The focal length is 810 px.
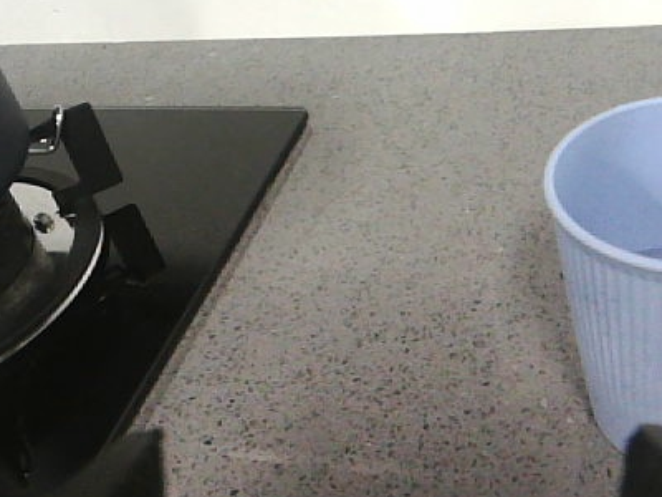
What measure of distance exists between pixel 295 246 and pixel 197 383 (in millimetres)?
92

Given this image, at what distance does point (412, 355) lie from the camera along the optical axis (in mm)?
338

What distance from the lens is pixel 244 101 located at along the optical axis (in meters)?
0.536

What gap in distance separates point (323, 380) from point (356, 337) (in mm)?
26

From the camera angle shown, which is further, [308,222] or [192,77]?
[192,77]

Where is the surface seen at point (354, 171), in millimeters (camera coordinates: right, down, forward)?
(13, -43, 452)

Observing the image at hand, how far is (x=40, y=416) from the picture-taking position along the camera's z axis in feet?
1.156

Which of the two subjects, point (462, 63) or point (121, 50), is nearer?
point (462, 63)

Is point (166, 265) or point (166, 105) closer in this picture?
point (166, 265)

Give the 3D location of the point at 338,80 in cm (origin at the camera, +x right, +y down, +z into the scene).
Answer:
(0.5, -10.9, 53.1)

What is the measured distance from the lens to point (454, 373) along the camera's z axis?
0.326 meters

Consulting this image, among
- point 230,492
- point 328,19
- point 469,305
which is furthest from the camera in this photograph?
point 328,19

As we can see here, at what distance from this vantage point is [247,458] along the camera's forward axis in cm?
31.7

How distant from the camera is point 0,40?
672 millimetres

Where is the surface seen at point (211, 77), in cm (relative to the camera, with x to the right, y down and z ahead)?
(-8.2, -11.7, 57.0)

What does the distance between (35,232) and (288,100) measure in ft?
0.580

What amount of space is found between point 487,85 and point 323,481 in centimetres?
28.2

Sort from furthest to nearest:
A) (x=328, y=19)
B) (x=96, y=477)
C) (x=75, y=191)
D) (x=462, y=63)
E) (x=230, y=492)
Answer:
(x=328, y=19), (x=462, y=63), (x=75, y=191), (x=230, y=492), (x=96, y=477)

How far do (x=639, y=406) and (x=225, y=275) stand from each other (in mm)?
219

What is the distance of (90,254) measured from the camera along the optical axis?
1.378 feet

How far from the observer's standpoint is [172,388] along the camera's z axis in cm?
35.5

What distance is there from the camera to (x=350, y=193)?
1.437 feet

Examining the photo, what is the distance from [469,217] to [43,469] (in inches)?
8.64
